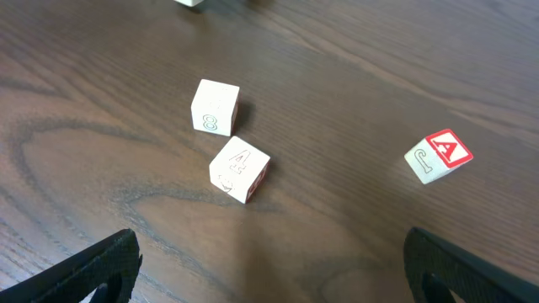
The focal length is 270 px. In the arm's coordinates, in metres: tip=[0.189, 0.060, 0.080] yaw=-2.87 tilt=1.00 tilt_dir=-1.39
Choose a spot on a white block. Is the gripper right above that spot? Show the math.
White block: at (238, 167)
Where the gripper would land: (247, 282)
Error right in the picture ≈ -0.011 m
Error up in the picture ≈ 0.062 m
Picture right, in the arm's axes = (cos(yaw), sin(yaw)) = (cos(-2.87), sin(-2.87)) = (-0.963, -0.268)
Picture up, in the arm's axes = (-sin(yaw), cos(yaw)) = (0.268, -0.963)
Move = error right × picture right + error up × picture up = -0.011 × (-0.963, -0.268) + 0.062 × (0.268, -0.963) = (0.027, -0.057) m
New position = tip + move = (0.189, 0.060) + (0.027, -0.057) = (0.216, 0.003) m
Distance to move = √(0.027² + (-0.057)²) = 0.063 m
Lined up (within 0.02 m)? 0.063 ≥ 0.02, so no
